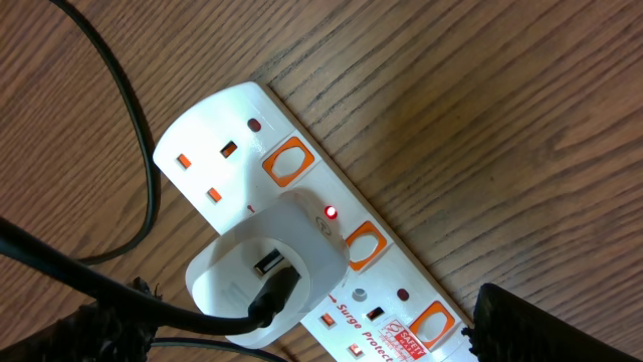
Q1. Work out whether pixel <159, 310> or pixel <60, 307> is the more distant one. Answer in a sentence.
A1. That would be pixel <60, 307>.

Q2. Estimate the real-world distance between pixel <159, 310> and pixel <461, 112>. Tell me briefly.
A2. Close to 153 millimetres.

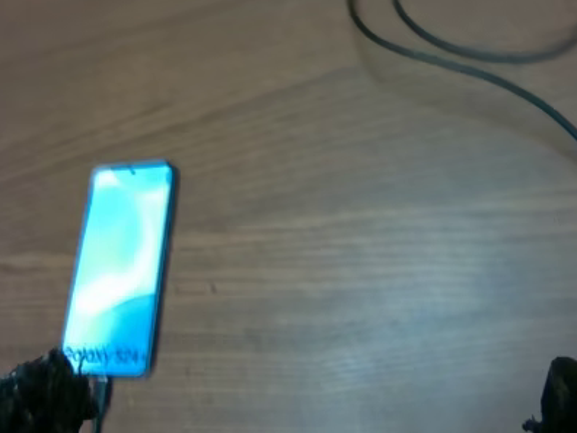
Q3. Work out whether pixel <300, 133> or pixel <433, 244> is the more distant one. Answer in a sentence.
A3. That would be pixel <300, 133>.

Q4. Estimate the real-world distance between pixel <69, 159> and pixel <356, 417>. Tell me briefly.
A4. Close to 318 millimetres.

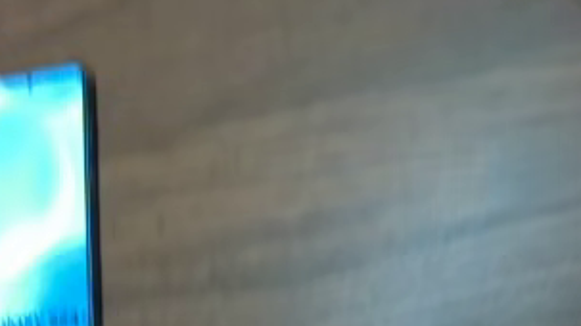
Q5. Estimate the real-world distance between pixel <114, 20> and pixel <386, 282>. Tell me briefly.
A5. Close to 225 millimetres.

